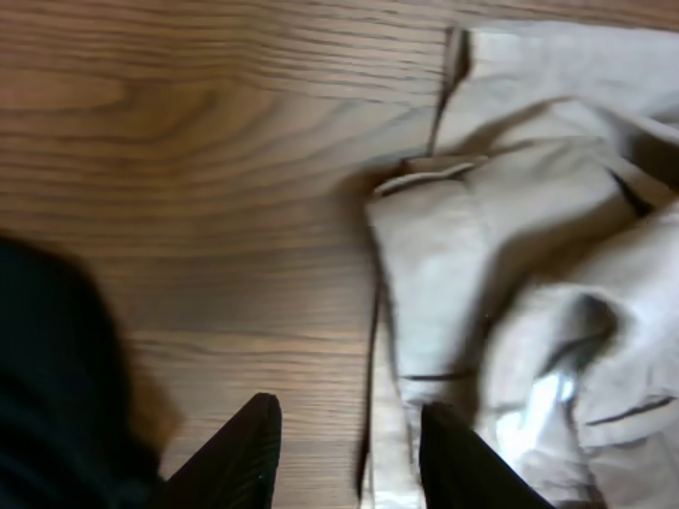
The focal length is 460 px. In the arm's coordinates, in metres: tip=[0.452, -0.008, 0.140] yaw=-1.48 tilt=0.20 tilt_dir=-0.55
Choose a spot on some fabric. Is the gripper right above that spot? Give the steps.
Fabric: at (17, 440)
Spot straight below the gripper: (317, 239)
Error right in the image ≈ -0.150 m
Error up in the image ≈ -0.094 m
Image right, in the arm's axes = (cos(yaw), sin(yaw)) = (cos(-1.48), sin(-1.48)) = (0.091, -0.996)
Image up, in the arm's axes = (-sin(yaw), cos(yaw)) = (0.996, 0.091)
Move = error right * image right + error up * image up = -0.150 * (0.091, -0.996) + (-0.094) * (0.996, 0.091) = (-0.107, 0.141) m
Goal = tip + move = (0.452, -0.008) + (-0.107, 0.141) = (0.345, 0.133) m
Length of the move = sqrt((-0.107)^2 + 0.141^2) = 0.177 m
Lined up (within 0.02 m)? 0.177 >= 0.02, so no
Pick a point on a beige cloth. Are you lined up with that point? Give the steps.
Beige cloth: at (611, 125)
Spot straight below the gripper: (317, 239)
Error right in the image ≈ 0.146 m
Error up in the image ≈ 0.058 m
Image right, in the arm's axes = (cos(yaw), sin(yaw)) = (cos(-1.48), sin(-1.48)) = (0.091, -0.996)
Image up, in the arm's axes = (-sin(yaw), cos(yaw)) = (0.996, 0.091)
Move = error right * image right + error up * image up = 0.146 * (0.091, -0.996) + 0.058 * (0.996, 0.091) = (0.071, -0.140) m
Goal = tip + move = (0.452, -0.008) + (0.071, -0.140) = (0.523, -0.148) m
Length of the move = sqrt(0.071^2 + (-0.140)^2) = 0.157 m
Lined up (within 0.02 m)? 0.157 >= 0.02, so no
